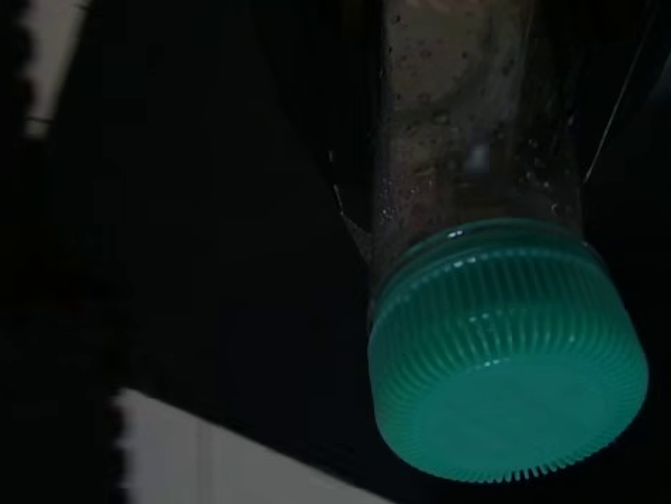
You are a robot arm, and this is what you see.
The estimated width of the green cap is 3 centimetres.
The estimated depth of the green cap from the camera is 6 centimetres.
